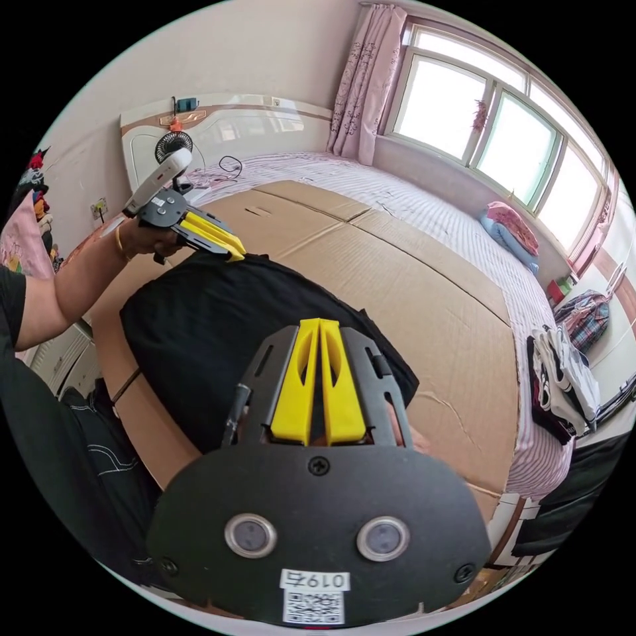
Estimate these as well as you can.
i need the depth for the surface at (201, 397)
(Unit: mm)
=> 265
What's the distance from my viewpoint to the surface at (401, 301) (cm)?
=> 53.6
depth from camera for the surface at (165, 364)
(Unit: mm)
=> 281
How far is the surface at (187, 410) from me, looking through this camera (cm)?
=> 25.0
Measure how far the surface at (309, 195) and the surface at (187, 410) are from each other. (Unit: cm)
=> 116.7
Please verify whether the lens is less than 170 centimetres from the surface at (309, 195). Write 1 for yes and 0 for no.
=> 1
